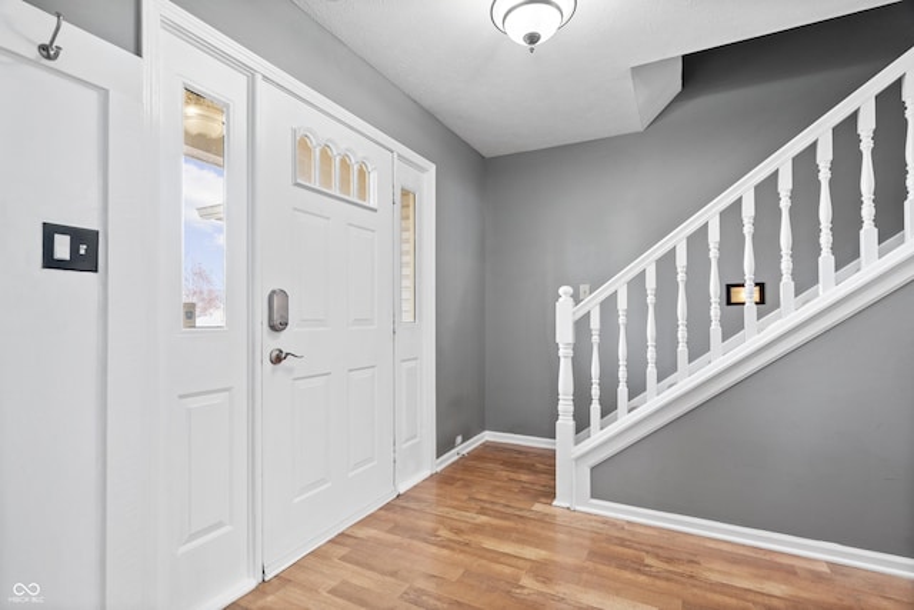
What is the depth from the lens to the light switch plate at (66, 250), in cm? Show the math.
Opposite edges: (41, 247), (99, 247)
Physical size parallel to the image plane ≈ 15.8 cm
Size in the image = 99 - 41 = 58 px
Focal length ≈ 440 px
Depth = focal length * physical size / size in the image = 440 * 15.8 / 58 = 119.9 cm
